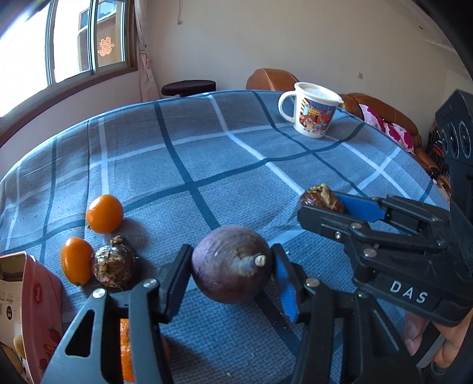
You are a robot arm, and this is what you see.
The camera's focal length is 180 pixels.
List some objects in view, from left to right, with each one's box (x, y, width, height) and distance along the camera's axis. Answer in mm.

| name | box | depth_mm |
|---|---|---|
| dark round stool | [161, 80, 55, 17] | 1539 |
| brown leather sofa | [246, 68, 193, 111] | 1041 |
| white printed mug | [278, 82, 65, 56] | 268 |

